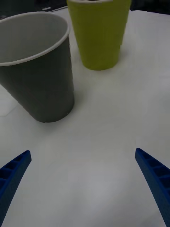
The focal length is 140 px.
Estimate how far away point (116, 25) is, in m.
0.404
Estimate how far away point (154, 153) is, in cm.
34.8
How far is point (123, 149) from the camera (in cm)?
36.2
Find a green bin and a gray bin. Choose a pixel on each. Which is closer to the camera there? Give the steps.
Green bin: pixel (99, 33), depth ≈ 41.7 cm
Gray bin: pixel (37, 71), depth ≈ 25.7 cm
Depths: 25.7 < 41.7
Closer: gray bin
